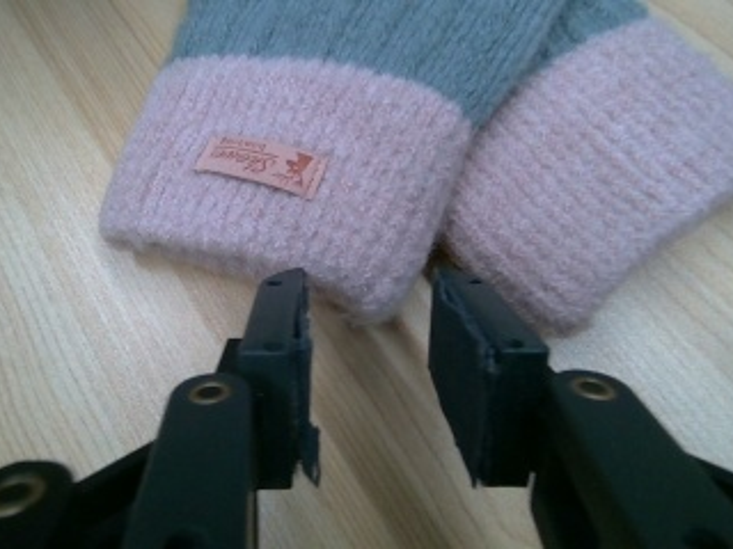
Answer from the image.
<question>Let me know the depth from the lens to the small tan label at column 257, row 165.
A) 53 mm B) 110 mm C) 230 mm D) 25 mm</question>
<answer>B</answer>
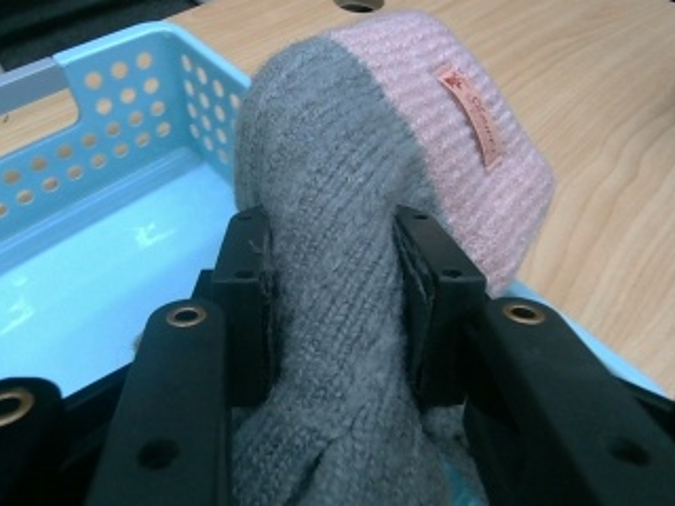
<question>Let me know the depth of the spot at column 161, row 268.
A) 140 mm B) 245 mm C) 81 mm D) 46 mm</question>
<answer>B</answer>
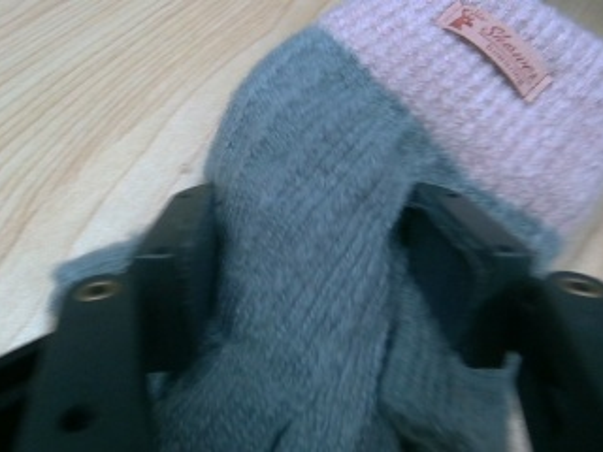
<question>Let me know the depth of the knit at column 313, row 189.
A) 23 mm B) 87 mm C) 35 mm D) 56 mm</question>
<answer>B</answer>
